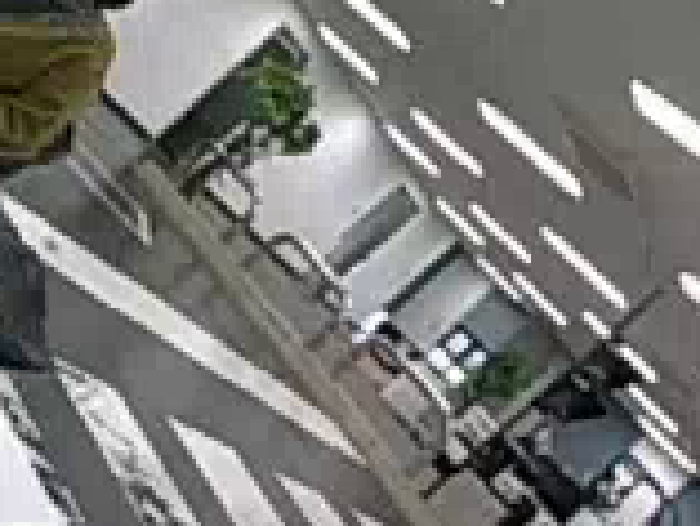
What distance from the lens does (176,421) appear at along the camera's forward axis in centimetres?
416.4

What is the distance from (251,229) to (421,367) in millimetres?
1732

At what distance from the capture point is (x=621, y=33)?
14.664ft

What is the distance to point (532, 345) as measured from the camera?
7.743 meters

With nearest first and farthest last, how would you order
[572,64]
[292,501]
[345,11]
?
1. [292,501]
2. [572,64]
3. [345,11]

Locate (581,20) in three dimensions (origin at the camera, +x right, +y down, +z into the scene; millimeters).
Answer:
(1155, -1209, 4728)

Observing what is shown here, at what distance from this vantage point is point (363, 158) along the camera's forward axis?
7701 mm

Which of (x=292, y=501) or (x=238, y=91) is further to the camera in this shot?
(x=238, y=91)

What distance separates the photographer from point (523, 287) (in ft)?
25.489

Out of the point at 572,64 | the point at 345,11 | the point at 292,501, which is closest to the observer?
the point at 292,501

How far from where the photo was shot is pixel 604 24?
4.564 m

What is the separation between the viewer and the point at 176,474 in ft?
11.563

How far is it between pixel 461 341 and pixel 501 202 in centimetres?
116.1

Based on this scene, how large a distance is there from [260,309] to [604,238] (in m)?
2.674

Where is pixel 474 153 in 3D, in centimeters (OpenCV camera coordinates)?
(95.2, -82.6, 727.3)

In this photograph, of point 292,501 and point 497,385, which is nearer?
point 292,501

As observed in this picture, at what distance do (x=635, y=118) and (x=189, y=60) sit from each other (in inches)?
141.45

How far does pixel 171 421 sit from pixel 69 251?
131.8cm

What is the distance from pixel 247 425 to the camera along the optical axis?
5136mm

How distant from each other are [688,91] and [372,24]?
325.7 centimetres

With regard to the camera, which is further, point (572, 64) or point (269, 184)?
point (269, 184)

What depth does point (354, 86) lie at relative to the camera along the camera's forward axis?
24.934 ft

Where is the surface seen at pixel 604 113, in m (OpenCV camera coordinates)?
(1.477, -0.868, 5.511)
